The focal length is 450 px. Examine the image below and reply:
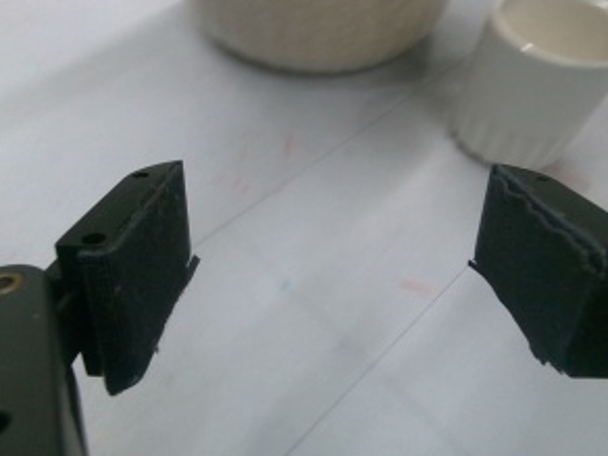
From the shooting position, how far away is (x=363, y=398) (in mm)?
170

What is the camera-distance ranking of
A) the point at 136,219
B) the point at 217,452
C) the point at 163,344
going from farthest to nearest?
the point at 163,344 > the point at 217,452 > the point at 136,219

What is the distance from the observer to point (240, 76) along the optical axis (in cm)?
27.8

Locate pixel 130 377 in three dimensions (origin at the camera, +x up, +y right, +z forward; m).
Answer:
(-0.027, -0.032, 0.082)

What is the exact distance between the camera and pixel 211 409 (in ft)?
0.542

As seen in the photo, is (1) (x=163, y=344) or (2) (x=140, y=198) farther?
(1) (x=163, y=344)

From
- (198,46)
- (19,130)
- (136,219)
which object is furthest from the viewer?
(198,46)

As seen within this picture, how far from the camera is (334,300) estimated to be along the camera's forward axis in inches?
7.61

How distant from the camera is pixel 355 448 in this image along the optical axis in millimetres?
160

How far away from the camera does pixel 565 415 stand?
16.9 cm

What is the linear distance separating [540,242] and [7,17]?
0.355 m

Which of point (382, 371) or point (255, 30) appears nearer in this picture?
point (382, 371)

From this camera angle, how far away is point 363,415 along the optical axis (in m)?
0.166

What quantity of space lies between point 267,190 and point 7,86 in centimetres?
17.1

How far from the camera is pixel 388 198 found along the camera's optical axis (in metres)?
0.228

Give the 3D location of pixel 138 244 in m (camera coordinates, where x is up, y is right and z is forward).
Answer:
(-0.003, -0.031, 0.084)

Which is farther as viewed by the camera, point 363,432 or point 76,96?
point 76,96

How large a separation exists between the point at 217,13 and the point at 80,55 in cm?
9.6

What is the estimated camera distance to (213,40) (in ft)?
0.978

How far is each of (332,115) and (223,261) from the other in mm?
111

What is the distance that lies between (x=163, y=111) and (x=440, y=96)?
163 mm

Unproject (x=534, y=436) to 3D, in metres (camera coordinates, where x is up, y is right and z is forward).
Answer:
(-0.077, 0.085, 0.164)
